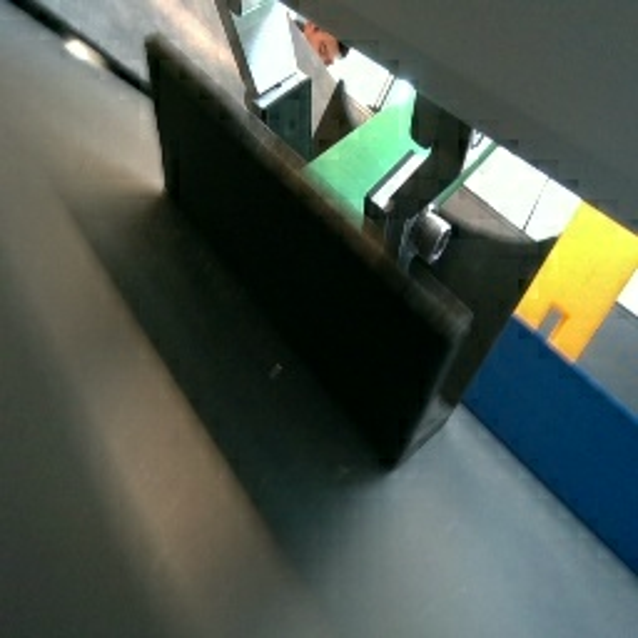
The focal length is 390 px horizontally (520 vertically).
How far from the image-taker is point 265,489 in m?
0.070

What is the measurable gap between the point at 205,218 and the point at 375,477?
8.5 centimetres

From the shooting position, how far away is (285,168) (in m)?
0.097

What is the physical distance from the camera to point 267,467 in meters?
0.075

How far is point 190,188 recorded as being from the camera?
13.6cm

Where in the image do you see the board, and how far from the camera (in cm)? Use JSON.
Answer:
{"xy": [561, 437], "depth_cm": 21.2}

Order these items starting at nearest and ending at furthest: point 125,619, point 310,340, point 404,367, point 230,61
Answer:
point 125,619, point 404,367, point 310,340, point 230,61

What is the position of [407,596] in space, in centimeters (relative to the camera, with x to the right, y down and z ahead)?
(1.8, 4.0, 7.4)

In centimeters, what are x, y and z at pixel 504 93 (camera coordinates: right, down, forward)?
(3.1, -2.7, 6.2)

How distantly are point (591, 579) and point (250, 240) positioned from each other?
0.163m

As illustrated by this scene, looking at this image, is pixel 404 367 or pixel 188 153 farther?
pixel 188 153

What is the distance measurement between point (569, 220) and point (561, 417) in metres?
0.146

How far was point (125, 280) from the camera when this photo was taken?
9.1 centimetres

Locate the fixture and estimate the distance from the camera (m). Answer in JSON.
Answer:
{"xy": [300, 275], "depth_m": 0.105}

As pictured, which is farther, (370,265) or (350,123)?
(350,123)

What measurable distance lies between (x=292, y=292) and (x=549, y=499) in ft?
0.567

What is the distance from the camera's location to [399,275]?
82 millimetres

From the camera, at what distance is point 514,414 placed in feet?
0.725

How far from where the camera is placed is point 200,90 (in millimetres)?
112
